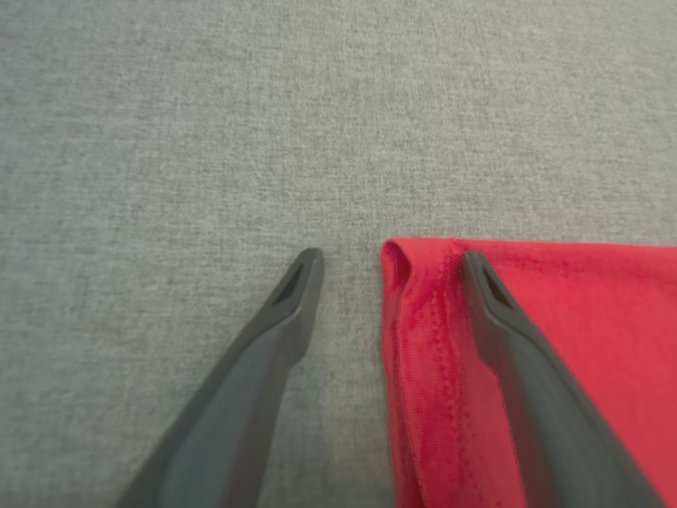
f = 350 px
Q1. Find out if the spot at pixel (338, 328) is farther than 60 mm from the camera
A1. yes

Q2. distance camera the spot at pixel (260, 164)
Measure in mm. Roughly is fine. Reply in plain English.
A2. From the lens, the spot at pixel (260, 164) is about 105 mm away.

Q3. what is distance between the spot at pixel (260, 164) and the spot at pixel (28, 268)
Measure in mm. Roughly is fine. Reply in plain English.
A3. Taking depth into account, the spot at pixel (260, 164) and the spot at pixel (28, 268) are 65 mm apart.

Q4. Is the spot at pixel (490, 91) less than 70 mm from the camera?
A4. no

